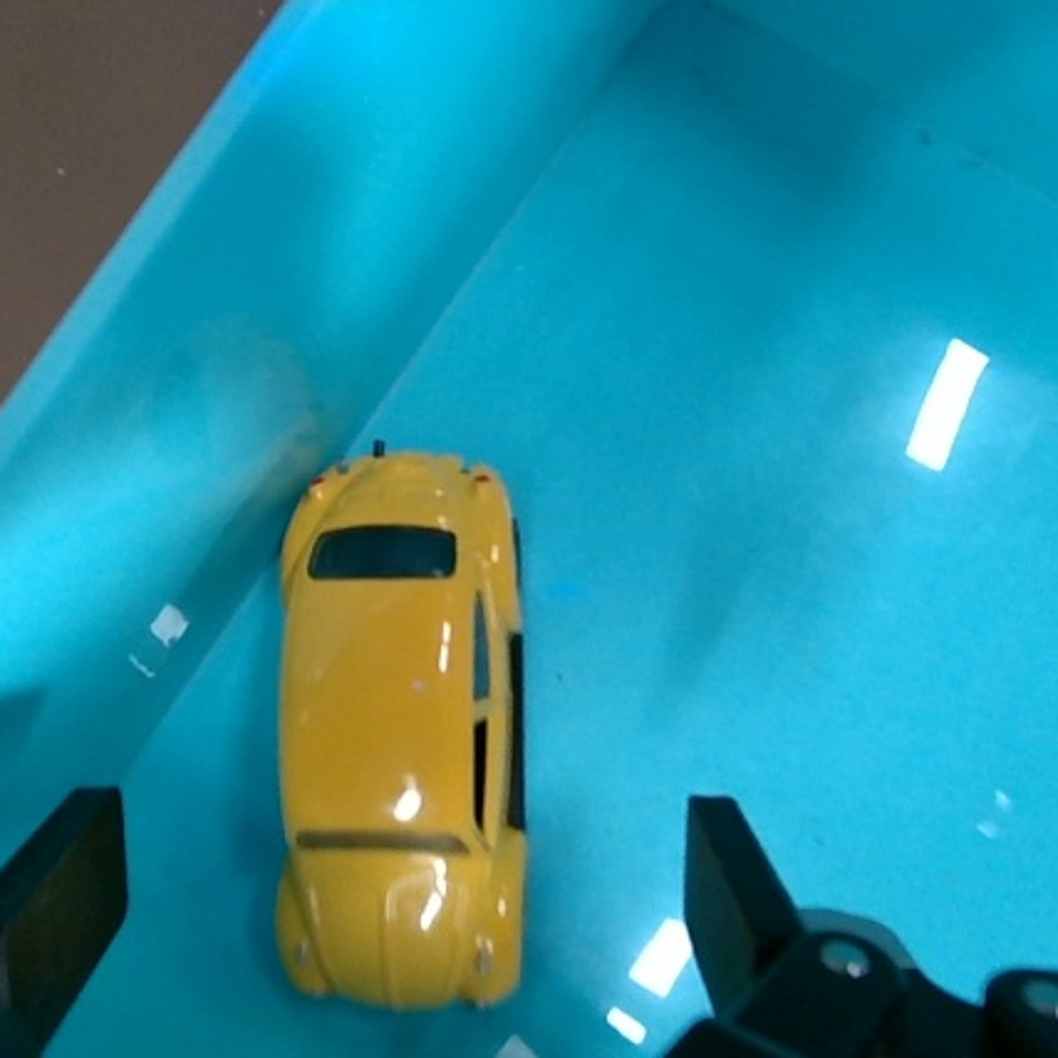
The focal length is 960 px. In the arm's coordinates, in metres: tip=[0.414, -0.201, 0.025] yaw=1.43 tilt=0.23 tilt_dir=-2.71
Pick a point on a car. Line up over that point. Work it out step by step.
Car: pixel (402, 737)
Spot straight below the gripper: (413, 816)
Offset right in the picture ≈ -0.002 m
Offset up in the picture ≈ 0.013 m
Picture right, in the arm's axes = (cos(yaw), sin(yaw)) = (cos(1.43), sin(1.43)) = (0.140, 0.990)
Picture up, in the arm's axes = (-sin(yaw), cos(yaw)) = (-0.990, 0.140)
Move = offset right × picture right + offset up × picture up = -0.002 × (0.140, 0.990) + 0.013 × (-0.990, 0.140) = (-0.013, 0.000) m
Target = tip + move = (0.414, -0.201) + (-0.013, 0.000) = (0.401, -0.201) m
Distance to move = √((-0.013)² + 0.000²) = 0.013 m
Lined up to begin with (within 0.02 m)? 0.013 < 0.02, so yes
